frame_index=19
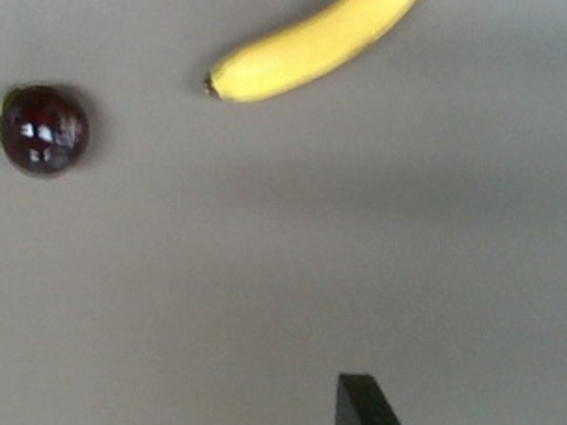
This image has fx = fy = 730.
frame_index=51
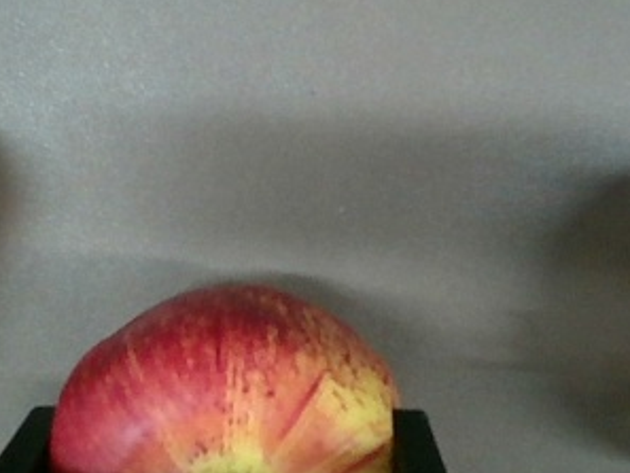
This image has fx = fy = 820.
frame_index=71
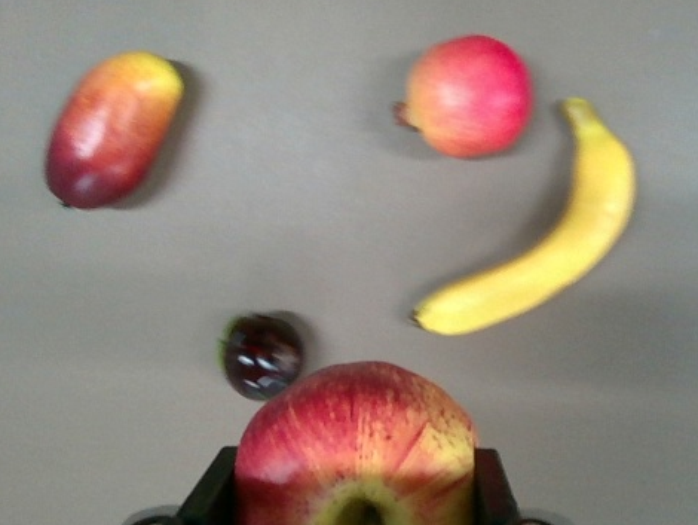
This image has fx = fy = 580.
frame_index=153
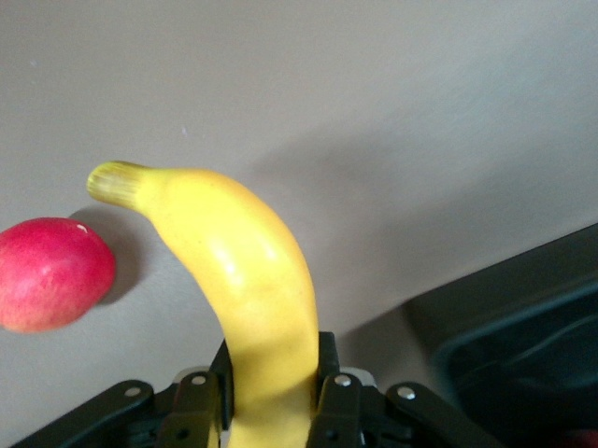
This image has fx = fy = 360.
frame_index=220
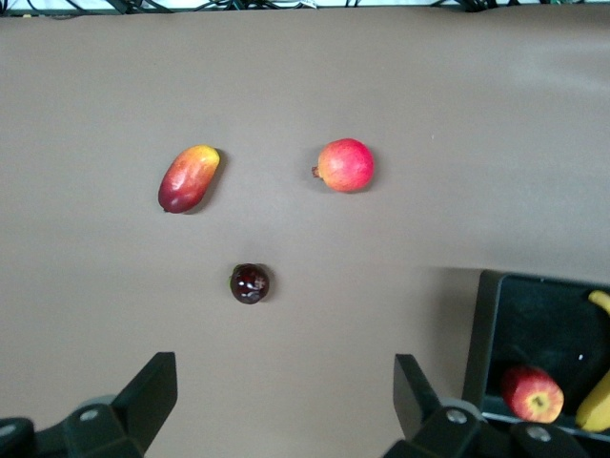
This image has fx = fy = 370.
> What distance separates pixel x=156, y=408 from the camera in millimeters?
About 132 mm.
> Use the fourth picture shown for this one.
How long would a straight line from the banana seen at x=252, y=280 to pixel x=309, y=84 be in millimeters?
That's roughly 199 mm.
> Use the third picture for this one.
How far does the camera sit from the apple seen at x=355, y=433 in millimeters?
Looks like 142 mm.
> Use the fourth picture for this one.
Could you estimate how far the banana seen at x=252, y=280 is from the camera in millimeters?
The banana seen at x=252, y=280 sits about 120 mm away.
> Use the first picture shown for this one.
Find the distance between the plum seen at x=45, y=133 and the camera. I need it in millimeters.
Estimated at 441 mm.
